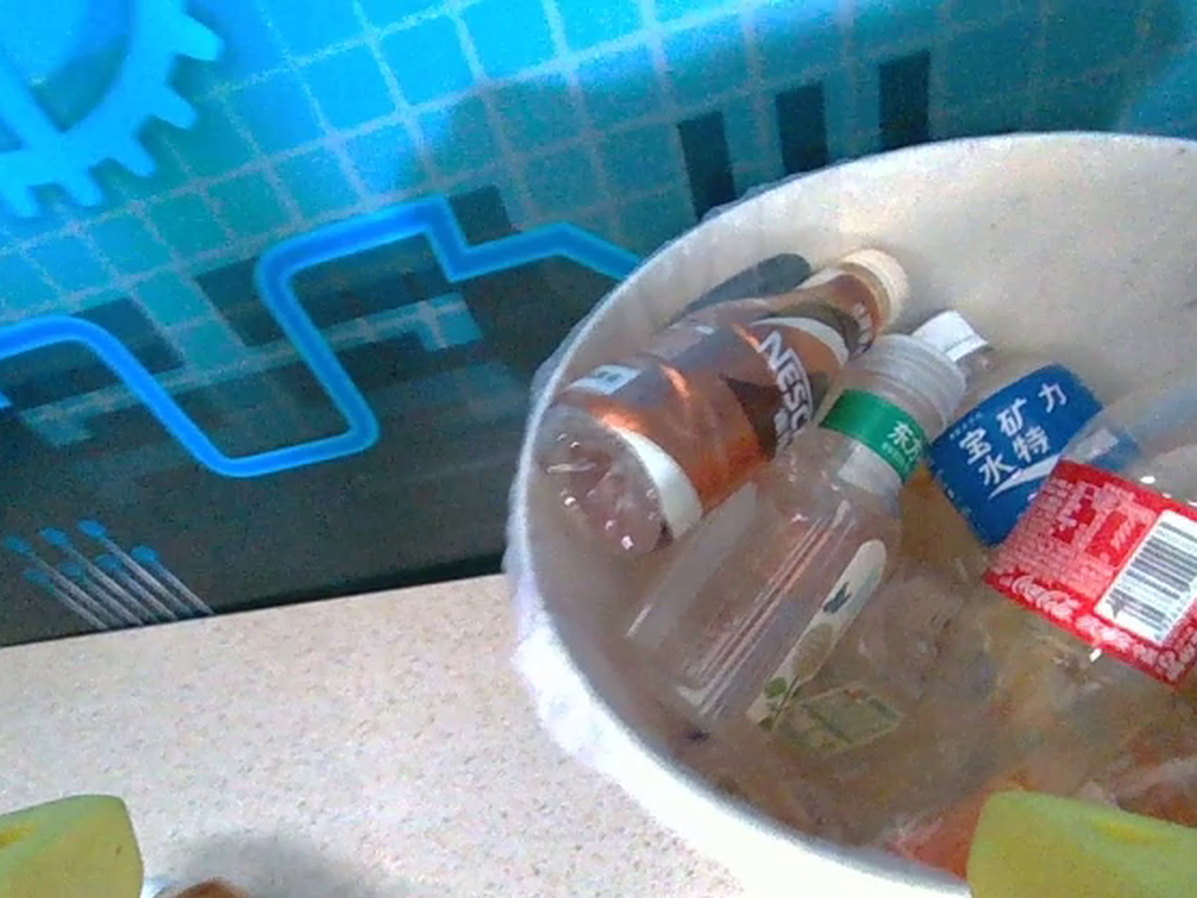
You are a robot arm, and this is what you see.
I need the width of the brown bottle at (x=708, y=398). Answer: 54 mm.
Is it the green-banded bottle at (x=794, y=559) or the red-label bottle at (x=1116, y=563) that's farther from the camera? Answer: The green-banded bottle.
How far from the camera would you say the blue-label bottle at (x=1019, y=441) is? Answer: 304 mm.
